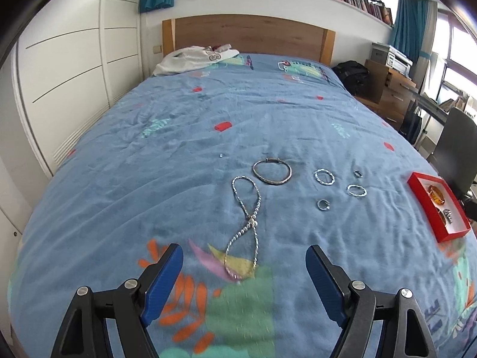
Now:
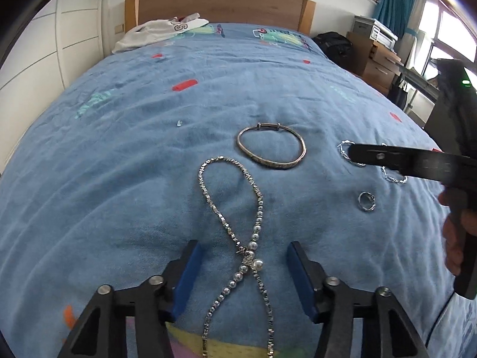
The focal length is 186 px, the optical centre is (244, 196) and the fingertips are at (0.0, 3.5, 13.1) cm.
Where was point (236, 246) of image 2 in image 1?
[246, 215]
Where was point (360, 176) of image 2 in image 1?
[322, 191]
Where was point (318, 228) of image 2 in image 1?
[287, 213]
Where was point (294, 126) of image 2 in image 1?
[288, 160]
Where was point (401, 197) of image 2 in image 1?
[355, 205]
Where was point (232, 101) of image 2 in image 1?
[253, 142]
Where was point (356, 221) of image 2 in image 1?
[312, 213]
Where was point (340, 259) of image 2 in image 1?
[299, 229]
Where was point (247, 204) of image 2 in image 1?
[254, 198]
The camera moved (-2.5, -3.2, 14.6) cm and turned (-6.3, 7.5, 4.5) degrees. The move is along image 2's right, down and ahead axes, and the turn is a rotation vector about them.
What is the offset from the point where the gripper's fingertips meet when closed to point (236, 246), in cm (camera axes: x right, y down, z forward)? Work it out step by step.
In image 1: (246, 215)
Lens distortion: small
With the camera's turn undone = (246, 215) rotated by (6.3, -7.5, -4.5) degrees = (222, 195)
Disparity in y = 195 - 246 = -51 px
Pixels from centre = 195 - 196 = -1 px
Depth = (focal length · move down - pixels from centre · move ahead) / disparity = (186 · (-3.2) - (-1) · 14.6) / (-51) = (-595.2 - (-14.6)) / (-51) = -580.6 / (-51) = 11.4 cm
Right of the camera = (x - centre x) · depth / focal length = (236 - 244) · 11.4 / 186 = -0.5 cm
Down from the camera = (y - centre y) · depth / focal length = (246 - 196) · 11.4 / 186 = 3.1 cm
Offset = (right, down, depth) - fingertips = (-0.5, 3.1, 11.4) - (0.0, 3.5, 13.1) = (-0.5, -0.4, -1.7) cm
Between the fingers? yes
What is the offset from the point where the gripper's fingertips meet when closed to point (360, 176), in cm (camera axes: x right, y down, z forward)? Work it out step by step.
In image 1: (322, 191)
Lens distortion: too large to triangulate
Depth by eye ≈ 16.5 cm
Right of the camera ≈ 12.0 cm
Down from the camera ≈ -2.0 cm
Offset = (right, down, depth) - fingertips = (12.0, -2.0, 16.5) - (0.0, 3.5, 13.1) = (12.0, -5.5, 3.4) cm
Between the fingers? no
